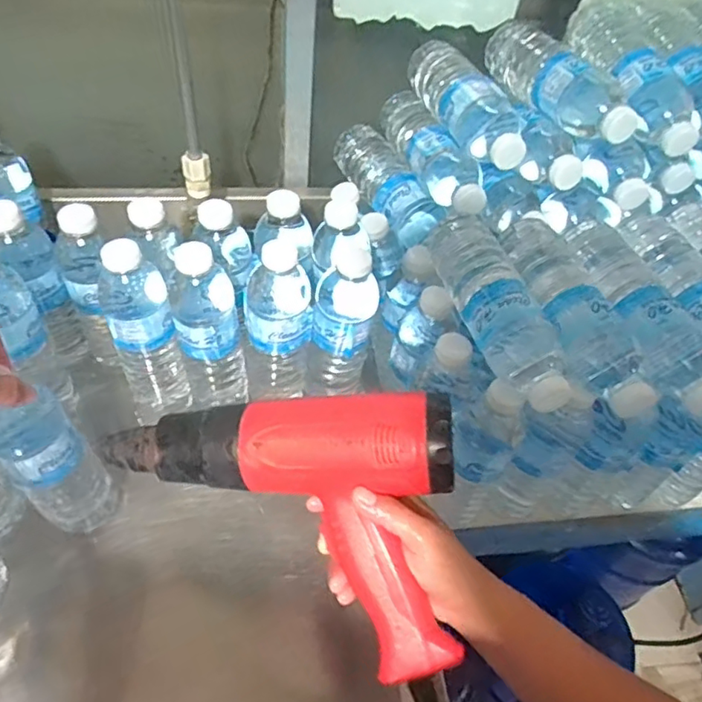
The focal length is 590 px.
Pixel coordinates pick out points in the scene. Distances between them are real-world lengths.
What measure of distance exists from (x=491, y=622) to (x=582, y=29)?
2.021 feet

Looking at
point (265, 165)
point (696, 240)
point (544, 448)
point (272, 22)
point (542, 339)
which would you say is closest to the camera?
point (542, 339)

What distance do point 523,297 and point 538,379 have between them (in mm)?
69

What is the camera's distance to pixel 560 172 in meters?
0.553

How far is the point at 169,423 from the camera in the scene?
425 millimetres

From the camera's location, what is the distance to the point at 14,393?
40.2 cm

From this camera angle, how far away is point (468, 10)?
654 millimetres

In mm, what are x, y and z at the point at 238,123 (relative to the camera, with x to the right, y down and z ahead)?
(-141, -284, 735)

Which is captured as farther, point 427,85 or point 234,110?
point 234,110

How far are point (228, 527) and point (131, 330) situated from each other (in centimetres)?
21.2

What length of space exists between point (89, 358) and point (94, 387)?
5.8 cm

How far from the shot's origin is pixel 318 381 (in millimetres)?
637

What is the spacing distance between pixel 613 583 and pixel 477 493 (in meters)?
0.931

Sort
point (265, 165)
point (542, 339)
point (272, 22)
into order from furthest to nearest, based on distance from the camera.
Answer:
point (265, 165), point (272, 22), point (542, 339)

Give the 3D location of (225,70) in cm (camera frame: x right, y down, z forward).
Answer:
(-14.6, -32.7, 68.5)

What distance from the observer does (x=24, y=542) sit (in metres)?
0.548

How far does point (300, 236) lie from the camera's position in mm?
658

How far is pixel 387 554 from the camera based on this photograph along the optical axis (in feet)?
1.342

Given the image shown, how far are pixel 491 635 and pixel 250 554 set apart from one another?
0.254 metres

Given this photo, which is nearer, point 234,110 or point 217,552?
point 217,552

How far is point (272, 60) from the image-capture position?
2.254 ft

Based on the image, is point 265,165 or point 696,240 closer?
point 696,240

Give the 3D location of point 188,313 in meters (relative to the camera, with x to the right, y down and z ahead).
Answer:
(-0.151, -0.035, 0.544)
